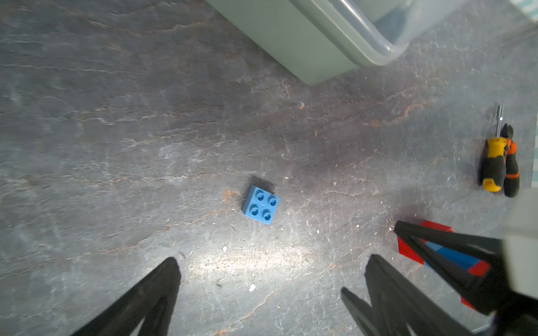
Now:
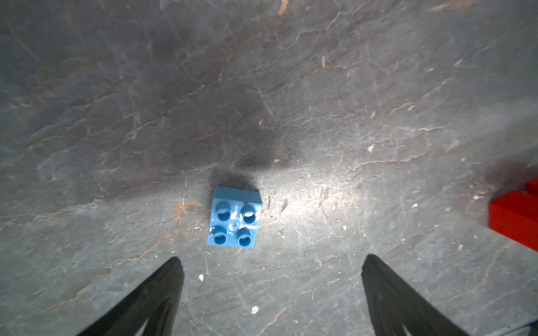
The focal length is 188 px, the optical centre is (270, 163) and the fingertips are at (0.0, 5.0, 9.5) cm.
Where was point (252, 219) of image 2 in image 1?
[273, 204]
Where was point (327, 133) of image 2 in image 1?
[314, 169]
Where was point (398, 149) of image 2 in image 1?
[348, 187]
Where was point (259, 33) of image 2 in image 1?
[289, 114]
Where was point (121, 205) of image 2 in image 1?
[195, 183]
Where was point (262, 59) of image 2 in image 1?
[289, 125]
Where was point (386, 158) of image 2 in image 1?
[342, 191]
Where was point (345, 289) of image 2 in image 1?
[314, 282]
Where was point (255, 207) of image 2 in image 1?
[276, 198]
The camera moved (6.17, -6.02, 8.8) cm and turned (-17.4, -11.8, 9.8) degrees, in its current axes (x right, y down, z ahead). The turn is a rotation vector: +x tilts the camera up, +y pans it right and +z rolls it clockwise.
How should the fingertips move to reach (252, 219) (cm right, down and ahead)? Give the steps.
Match in image 1: (273, 204)
Lens distortion: small
Corrected for the turn = (273, 204) rotated by (17.4, 11.8, -9.8) degrees = (314, 142)
Disparity in y = 142 - 219 = -77 px
Pixels from centre = 142 - 163 = -21 px
Depth = (focal length * move down - pixels from centre * move ahead) / disparity = (188 * (-6.02) - (-21) * 8.8) / (-77) = (-1131.76 - (-184.8)) / (-77) = -946.96 / (-77) = 12.3 cm
Right of the camera ≈ -1.2 cm
Down from the camera ≈ 3.4 cm
From the fingertips = (right, down, depth) - fingertips = (-1.2, 3.4, 12.3) - (0.0, 5.0, 9.5) = (-1.2, -1.6, 2.8) cm
Is that point where the fingertips would close? no
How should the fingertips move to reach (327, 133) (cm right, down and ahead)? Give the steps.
Match in image 1: (314, 169)
Lens distortion: small, but non-square pixels can throw off triangulation
Depth by eye ≈ 14.0 cm
Right of the camera = (x - centre x) * depth / focal length = (327 - 270) * 14.0 / 188 = 4.2 cm
Down from the camera = (y - centre y) * depth / focal length = (133 - 163) * 14.0 / 188 = -2.2 cm
From the fingertips = (right, down, depth) - fingertips = (4.2, -2.2, 14.0) - (0.0, 5.0, 9.5) = (4.2, -7.2, 4.5) cm
Is that point where the fingertips would close? no
